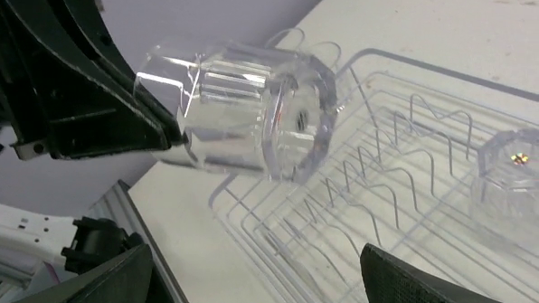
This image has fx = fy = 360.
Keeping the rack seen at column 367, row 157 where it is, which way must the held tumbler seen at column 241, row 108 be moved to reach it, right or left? Right
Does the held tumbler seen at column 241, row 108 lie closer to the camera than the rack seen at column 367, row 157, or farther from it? Closer
